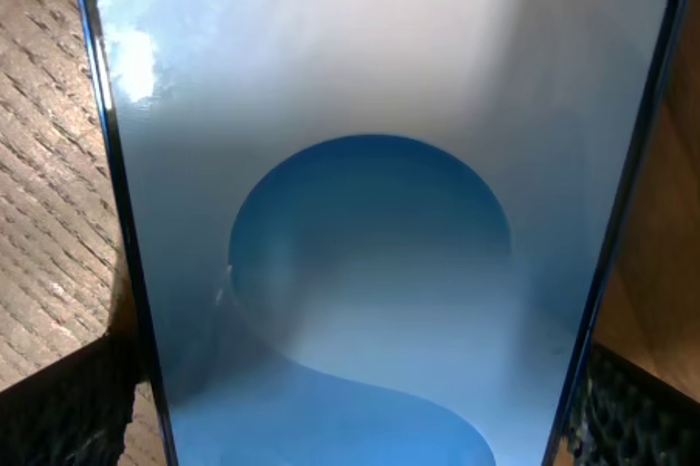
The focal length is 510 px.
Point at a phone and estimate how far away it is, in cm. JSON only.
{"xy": [380, 70], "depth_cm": 6.9}
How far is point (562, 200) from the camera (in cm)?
7.7
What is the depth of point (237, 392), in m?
0.091
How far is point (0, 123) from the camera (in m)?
0.075
